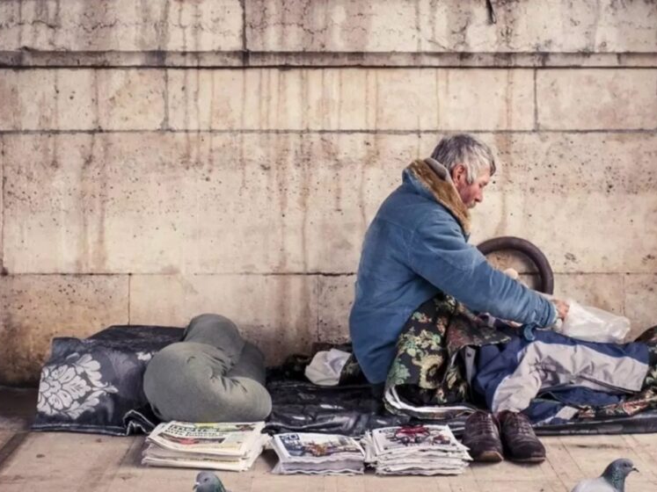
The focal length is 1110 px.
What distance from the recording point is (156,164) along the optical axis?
6615 mm

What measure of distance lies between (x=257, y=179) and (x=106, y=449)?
201 cm

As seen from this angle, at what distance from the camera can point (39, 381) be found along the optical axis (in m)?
6.71

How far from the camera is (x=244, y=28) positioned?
649 cm

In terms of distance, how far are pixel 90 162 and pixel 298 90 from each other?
51.6 inches

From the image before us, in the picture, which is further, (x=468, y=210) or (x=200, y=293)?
(x=200, y=293)

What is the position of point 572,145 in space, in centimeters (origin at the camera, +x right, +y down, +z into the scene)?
(145, -60, 660)

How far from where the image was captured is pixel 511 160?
6623 mm

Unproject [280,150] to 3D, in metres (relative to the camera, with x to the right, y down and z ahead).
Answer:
(-0.29, -0.57, 6.61)

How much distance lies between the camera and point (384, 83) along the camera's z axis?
21.5 ft

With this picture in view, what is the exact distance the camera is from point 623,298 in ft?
21.9

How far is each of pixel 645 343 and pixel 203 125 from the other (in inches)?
110

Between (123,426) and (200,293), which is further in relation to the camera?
(200,293)

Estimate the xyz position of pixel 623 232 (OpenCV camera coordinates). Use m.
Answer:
(1.76, -0.08, 6.64)

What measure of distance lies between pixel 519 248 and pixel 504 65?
108 cm

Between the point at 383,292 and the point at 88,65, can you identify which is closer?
the point at 383,292

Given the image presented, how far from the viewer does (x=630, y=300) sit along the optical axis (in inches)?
263

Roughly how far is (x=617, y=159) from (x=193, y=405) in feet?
9.89

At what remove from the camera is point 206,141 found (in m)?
6.60

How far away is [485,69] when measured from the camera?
6558mm

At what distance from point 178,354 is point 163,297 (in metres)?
1.39
